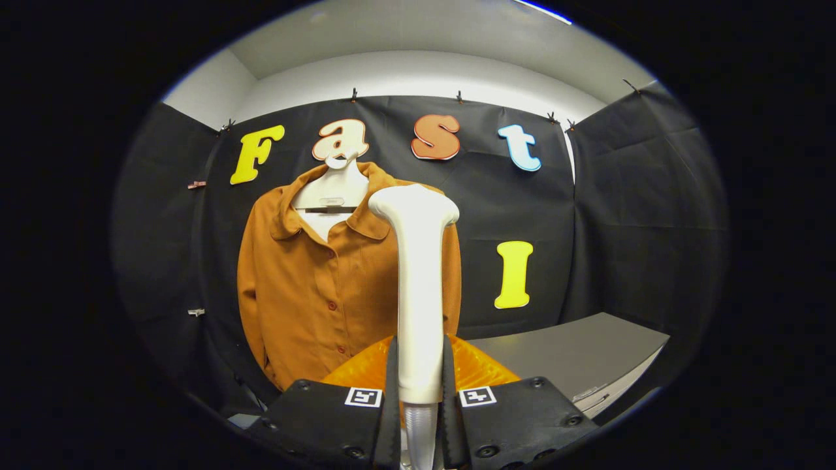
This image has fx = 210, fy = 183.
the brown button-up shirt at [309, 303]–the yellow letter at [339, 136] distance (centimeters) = 77.9
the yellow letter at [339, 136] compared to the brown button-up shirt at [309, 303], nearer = brown button-up shirt
